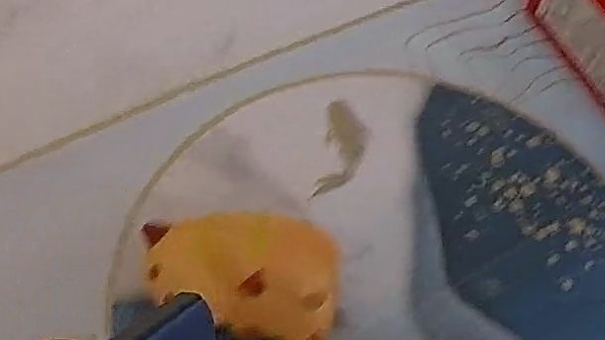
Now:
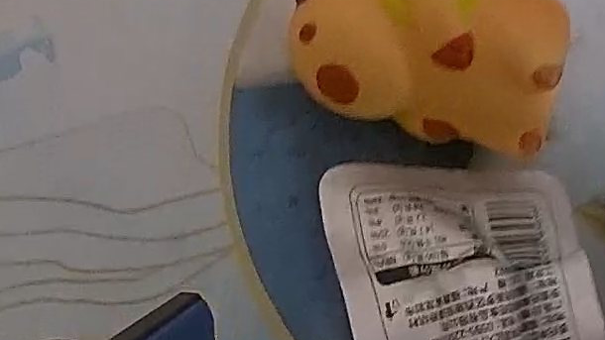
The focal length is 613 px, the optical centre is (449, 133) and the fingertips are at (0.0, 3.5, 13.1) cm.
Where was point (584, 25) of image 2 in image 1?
[371, 236]
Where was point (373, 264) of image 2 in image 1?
out of view
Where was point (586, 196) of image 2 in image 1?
out of view
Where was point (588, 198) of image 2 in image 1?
out of view
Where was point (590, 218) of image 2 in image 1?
out of view
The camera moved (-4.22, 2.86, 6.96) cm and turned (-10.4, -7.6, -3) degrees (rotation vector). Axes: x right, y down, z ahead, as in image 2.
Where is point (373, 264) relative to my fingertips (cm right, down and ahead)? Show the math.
Match in image 1: out of view, so can't triangulate
Depth ≈ 14.0 cm
Right of the camera = (x - centre x) · depth / focal length = (373 - 449) · 14.0 / 613 = -1.7 cm
Down from the camera = (y - centre y) · depth / focal length = (264 - 133) · 14.0 / 613 = 3.0 cm
From the fingertips = (right, down, depth) - fingertips = (-1.7, 3.0, 14.0) - (0.0, 3.5, 13.1) = (-1.7, -0.5, 0.9) cm
Is that point where the fingertips would close? maybe
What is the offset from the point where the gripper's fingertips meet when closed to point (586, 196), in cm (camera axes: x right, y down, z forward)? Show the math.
Match in image 1: out of view, so can't triangulate
Depth ≈ 16.6 cm
Right of the camera = (x - centre x) · depth / focal length = (586 - 449) · 16.6 / 613 = 3.7 cm
Down from the camera = (y - centre y) · depth / focal length = (196 - 133) · 16.6 / 613 = 1.7 cm
From the fingertips = (right, down, depth) - fingertips = (3.7, 1.7, 16.6) - (0.0, 3.5, 13.1) = (3.7, -1.8, 3.5) cm
Is that point where the fingertips would close? no
